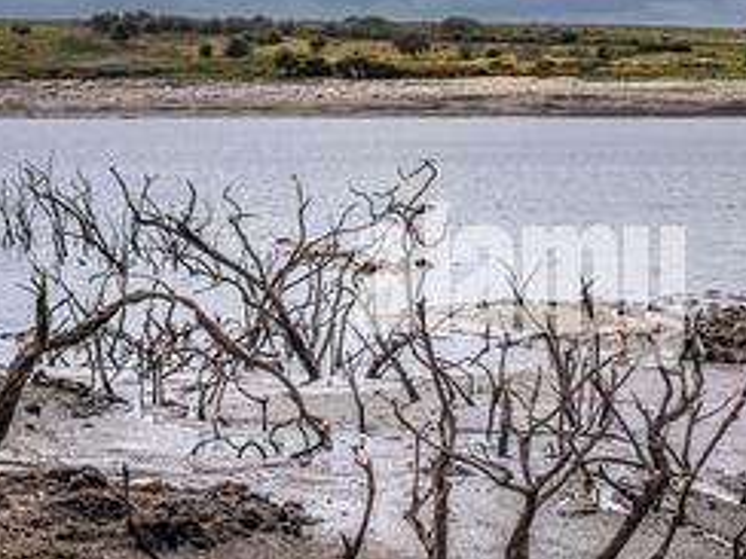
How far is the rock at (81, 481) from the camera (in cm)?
1302.3
